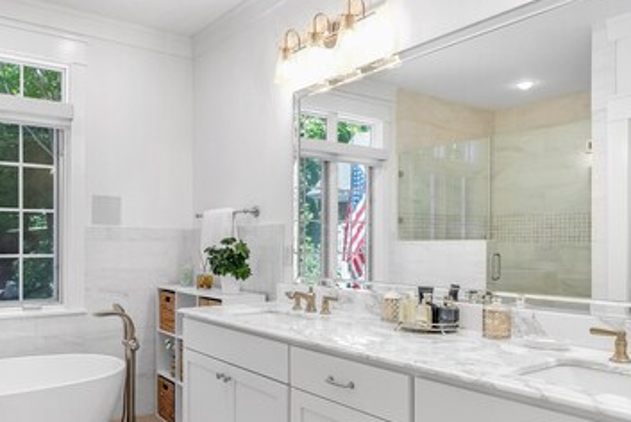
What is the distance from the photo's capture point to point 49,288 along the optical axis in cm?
336

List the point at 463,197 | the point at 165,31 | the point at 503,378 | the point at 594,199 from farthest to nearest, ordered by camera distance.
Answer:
the point at 165,31
the point at 463,197
the point at 594,199
the point at 503,378

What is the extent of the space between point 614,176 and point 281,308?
160 cm

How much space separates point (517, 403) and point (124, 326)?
2.72m

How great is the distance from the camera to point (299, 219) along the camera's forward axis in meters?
2.98

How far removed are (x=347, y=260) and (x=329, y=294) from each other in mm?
203

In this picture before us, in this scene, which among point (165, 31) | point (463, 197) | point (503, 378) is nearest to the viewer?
point (503, 378)

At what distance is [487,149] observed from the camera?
2.14 meters

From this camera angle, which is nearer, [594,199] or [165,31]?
[594,199]

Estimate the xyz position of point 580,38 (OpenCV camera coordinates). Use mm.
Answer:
(842, -553, 1936)

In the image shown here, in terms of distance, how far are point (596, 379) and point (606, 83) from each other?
0.91 metres

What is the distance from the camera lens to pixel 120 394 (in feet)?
10.1

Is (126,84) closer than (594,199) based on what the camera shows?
No

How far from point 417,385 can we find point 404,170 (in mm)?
1149

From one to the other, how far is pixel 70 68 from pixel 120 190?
0.84m

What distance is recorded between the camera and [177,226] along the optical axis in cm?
385

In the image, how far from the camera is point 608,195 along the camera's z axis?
5.97ft

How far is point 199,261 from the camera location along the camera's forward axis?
12.4 ft

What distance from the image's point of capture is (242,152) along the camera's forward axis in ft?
11.3

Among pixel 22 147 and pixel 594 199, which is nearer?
pixel 594 199

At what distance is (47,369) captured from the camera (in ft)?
10.1

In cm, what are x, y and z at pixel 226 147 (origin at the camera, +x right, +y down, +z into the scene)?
(-61, -42, 360)

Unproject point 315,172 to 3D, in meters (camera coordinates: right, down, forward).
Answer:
(-0.01, -0.20, 2.89)
